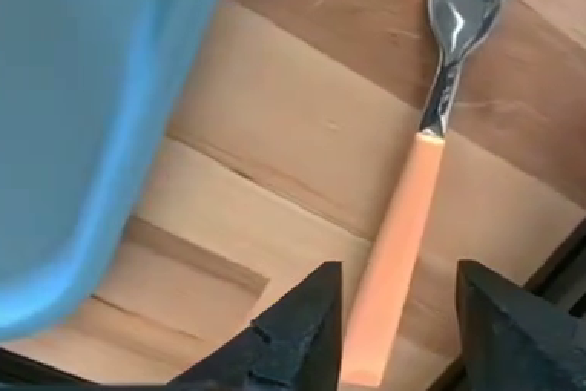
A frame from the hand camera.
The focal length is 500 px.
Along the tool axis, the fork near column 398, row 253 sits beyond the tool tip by 7.5 cm.
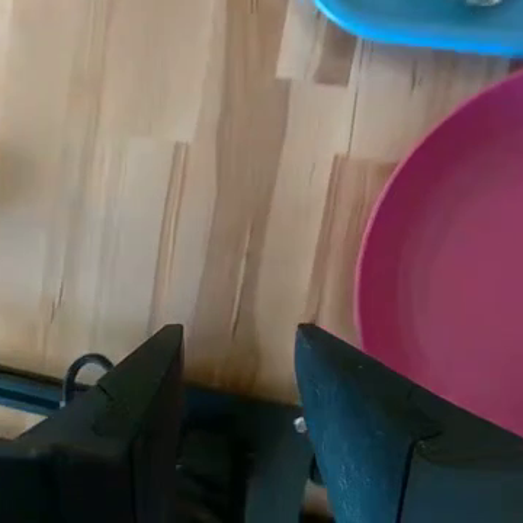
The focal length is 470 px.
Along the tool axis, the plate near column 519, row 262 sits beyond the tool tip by 16.5 cm.
